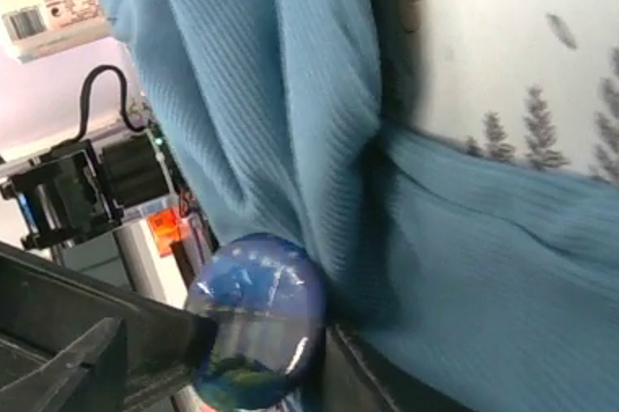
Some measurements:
Left of the end effector or right of it, where's the garment at (x=577, y=308)?
Right, judging by the image.
Quick check: fingertips to the small blue disc, along the approach axis, how far (centimeters)?
I'd say 0.9 cm.
The gripper needs to line up with the small blue disc; what side-to-side move does that take (centimeters)?
Something like 1.0 cm right.
